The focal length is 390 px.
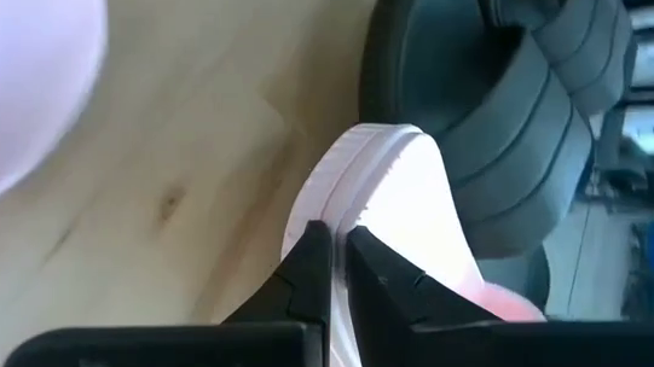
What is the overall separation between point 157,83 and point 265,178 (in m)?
0.069

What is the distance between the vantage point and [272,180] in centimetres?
20.4

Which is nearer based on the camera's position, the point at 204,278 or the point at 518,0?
the point at 204,278

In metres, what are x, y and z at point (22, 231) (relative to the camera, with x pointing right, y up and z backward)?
(-0.102, -0.016, -0.127)

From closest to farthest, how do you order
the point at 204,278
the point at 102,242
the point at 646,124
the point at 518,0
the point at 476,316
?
1. the point at 476,316
2. the point at 102,242
3. the point at 204,278
4. the point at 518,0
5. the point at 646,124

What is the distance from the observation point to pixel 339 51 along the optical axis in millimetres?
233

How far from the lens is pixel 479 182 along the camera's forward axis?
18.6cm

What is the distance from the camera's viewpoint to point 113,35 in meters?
0.142

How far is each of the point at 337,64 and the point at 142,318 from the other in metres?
0.168

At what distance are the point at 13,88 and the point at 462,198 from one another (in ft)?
0.566

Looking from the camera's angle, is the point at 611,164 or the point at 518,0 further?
the point at 611,164

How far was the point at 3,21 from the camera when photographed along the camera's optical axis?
0.308ft

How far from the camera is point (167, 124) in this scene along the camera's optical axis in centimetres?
16.1

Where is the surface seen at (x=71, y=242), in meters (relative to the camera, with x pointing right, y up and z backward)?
(-0.092, -0.021, -0.138)

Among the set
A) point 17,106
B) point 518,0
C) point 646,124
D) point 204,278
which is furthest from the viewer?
point 646,124

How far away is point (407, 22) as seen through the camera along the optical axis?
16.0cm

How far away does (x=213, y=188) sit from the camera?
0.179 metres

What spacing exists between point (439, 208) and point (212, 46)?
0.396ft

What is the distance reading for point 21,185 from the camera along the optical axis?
0.125 m

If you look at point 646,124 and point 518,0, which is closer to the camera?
point 518,0

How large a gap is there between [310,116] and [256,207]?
0.060m

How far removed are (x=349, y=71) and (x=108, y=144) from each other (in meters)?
0.147

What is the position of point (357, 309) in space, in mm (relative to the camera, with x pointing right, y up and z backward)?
(7, -28, -90)
